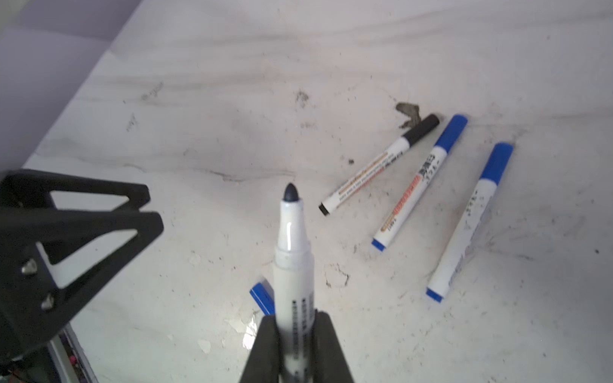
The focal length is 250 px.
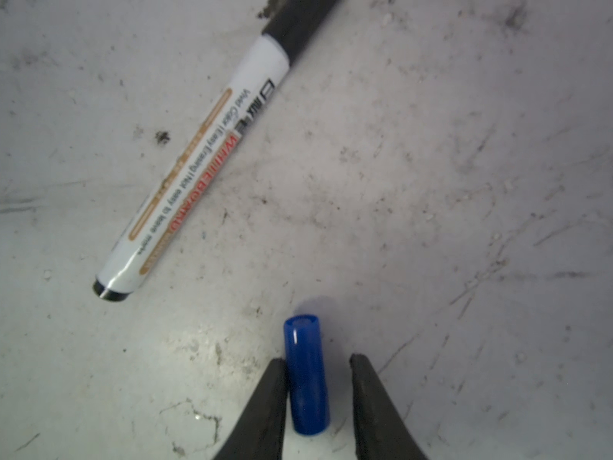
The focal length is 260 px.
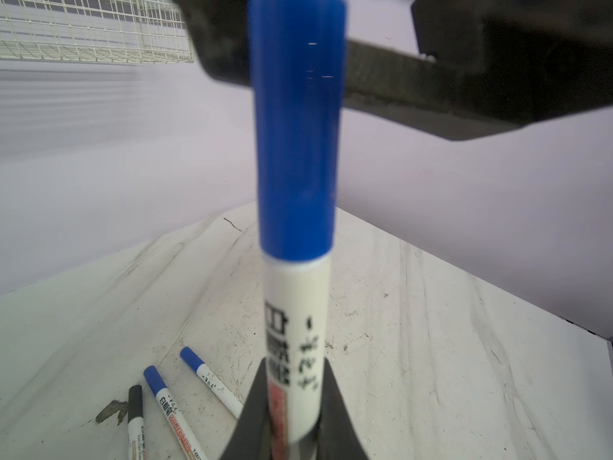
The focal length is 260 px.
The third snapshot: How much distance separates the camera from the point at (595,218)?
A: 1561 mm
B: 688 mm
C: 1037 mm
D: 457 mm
D: 457 mm
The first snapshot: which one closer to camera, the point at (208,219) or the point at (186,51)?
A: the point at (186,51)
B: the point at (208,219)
B: the point at (208,219)
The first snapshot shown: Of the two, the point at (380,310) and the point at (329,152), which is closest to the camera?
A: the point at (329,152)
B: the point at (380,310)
B: the point at (380,310)
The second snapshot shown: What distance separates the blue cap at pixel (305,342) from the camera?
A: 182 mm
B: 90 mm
B: 90 mm
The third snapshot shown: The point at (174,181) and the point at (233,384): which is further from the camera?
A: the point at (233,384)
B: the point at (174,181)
B: the point at (174,181)
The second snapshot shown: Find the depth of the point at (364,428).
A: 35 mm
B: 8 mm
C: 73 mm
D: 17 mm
C: 73 mm
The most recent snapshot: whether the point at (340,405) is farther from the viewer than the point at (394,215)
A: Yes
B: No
B: No
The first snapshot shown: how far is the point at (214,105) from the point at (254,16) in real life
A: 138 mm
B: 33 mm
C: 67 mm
A: 138 mm
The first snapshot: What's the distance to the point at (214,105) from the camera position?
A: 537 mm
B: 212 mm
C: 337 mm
C: 337 mm
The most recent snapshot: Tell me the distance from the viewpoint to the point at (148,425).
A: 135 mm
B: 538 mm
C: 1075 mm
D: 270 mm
D: 270 mm
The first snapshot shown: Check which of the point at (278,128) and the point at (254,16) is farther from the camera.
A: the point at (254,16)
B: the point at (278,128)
A: the point at (254,16)
